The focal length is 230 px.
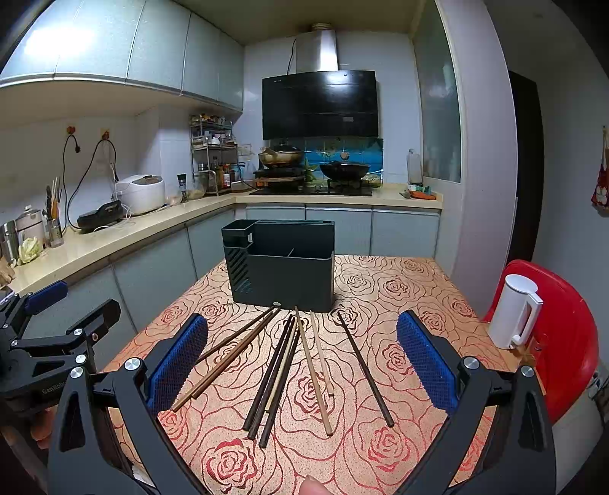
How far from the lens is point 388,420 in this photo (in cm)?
21.2

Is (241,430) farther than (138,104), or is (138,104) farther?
(138,104)

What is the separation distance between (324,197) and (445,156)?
2.378ft

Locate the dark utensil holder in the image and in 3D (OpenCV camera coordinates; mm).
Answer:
(282,274), at (-37, 46, 434)

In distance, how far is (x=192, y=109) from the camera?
4.268 ft

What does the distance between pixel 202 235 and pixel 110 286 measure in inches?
22.80

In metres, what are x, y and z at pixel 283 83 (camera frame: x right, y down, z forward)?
(-0.139, -1.242, 1.428)

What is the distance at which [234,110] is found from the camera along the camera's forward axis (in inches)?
61.66

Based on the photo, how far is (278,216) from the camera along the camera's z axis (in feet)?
4.406

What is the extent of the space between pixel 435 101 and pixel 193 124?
62.19 inches

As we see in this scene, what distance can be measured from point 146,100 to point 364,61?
154.8 centimetres

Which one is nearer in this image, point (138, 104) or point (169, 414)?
point (169, 414)

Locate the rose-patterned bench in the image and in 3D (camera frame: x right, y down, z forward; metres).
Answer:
[400, 289], at (0.228, 0.093, 0.509)

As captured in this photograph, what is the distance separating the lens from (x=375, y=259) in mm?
681

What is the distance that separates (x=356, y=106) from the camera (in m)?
1.389

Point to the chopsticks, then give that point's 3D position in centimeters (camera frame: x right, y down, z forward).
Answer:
(284, 373), at (-2.6, 17.5, 30.1)

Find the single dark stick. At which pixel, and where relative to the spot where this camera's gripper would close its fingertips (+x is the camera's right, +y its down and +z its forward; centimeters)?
(364, 366), offset (9.0, 13.4, 17.5)

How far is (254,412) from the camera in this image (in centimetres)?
23.2

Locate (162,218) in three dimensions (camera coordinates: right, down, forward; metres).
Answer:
(-0.610, -0.138, 0.885)

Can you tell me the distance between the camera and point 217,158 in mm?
1582
